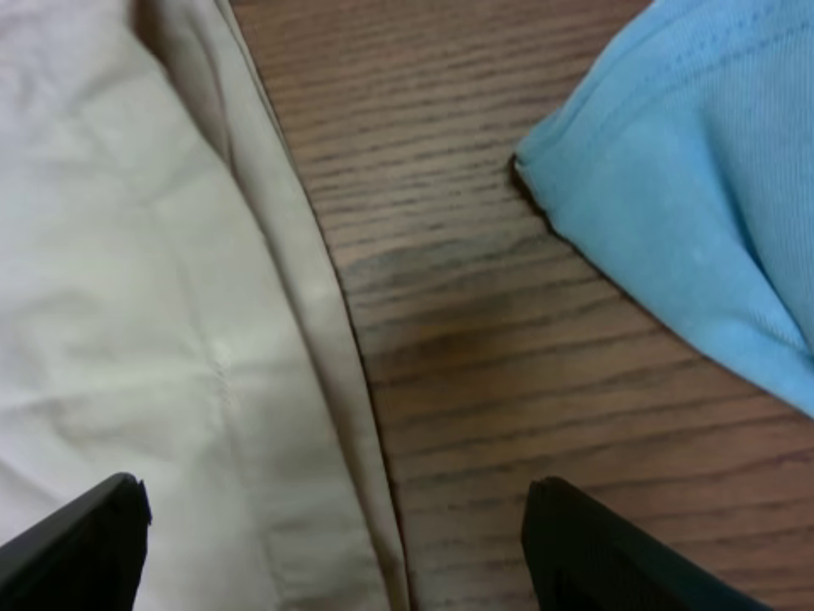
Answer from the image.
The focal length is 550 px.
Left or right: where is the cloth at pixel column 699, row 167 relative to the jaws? right
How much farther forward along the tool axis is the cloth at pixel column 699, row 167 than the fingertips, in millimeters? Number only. 69
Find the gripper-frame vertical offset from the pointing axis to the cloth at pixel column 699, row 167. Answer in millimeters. 45 up
